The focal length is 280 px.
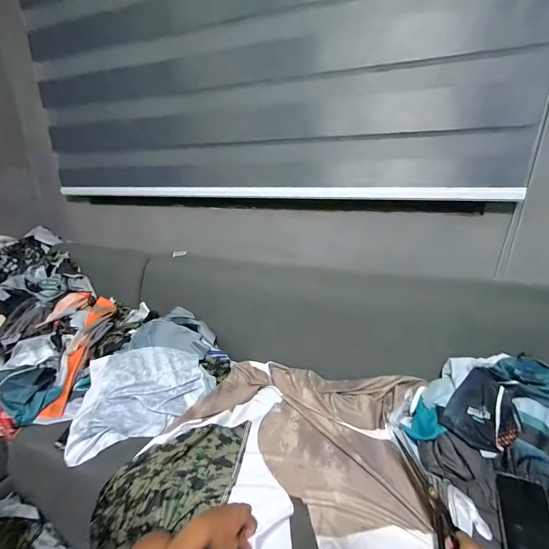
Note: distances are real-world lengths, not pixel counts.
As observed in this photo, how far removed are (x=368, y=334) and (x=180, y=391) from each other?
2.195ft

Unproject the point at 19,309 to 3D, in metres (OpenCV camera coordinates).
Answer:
(-0.978, 0.134, 1.073)

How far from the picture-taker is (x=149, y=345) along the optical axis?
908mm

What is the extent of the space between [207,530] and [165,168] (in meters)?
1.717

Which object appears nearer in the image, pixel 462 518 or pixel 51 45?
pixel 462 518

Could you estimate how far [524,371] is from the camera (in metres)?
0.686

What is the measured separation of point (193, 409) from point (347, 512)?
46.0 cm

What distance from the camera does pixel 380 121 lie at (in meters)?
0.886

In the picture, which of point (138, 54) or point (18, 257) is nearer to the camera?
point (18, 257)

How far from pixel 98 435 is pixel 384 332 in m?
0.911

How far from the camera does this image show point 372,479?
61.3 centimetres

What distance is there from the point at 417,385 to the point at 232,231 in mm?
816

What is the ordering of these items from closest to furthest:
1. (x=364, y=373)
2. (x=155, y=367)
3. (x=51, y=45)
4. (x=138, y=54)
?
(x=155, y=367), (x=364, y=373), (x=51, y=45), (x=138, y=54)

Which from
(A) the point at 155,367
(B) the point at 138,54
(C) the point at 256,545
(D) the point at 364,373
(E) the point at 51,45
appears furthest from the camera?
(B) the point at 138,54

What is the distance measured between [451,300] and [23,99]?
6.367 ft

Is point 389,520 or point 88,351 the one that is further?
point 88,351

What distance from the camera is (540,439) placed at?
592mm

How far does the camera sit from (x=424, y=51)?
79.4cm

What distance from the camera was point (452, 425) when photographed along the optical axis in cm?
62.5

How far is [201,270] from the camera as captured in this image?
116.8cm

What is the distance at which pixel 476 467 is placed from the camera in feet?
1.859

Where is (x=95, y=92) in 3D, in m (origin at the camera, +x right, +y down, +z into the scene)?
(-0.880, -0.891, 1.373)

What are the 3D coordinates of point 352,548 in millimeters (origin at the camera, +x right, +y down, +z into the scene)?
(137, 481, 492)
